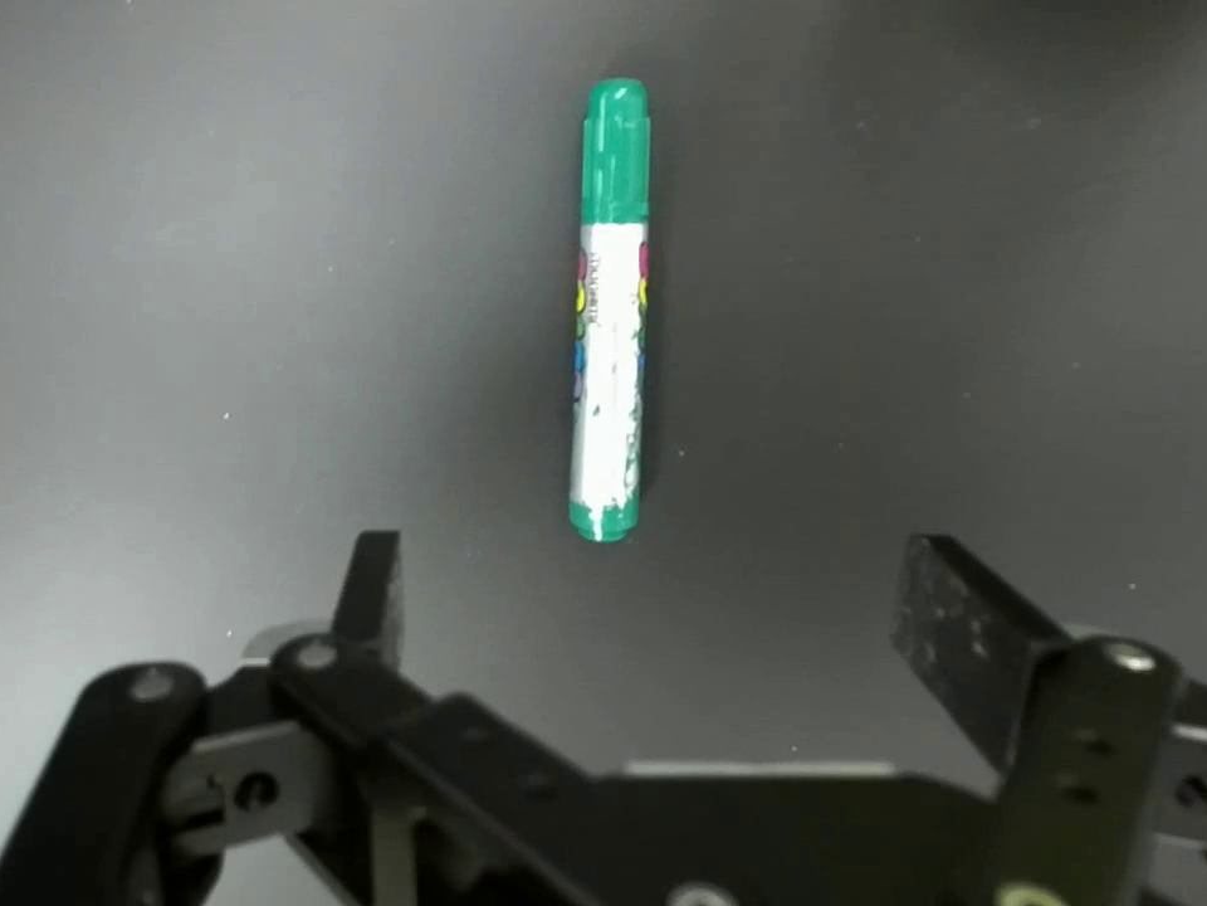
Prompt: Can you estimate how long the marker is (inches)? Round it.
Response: 5

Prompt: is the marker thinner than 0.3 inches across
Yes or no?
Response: no

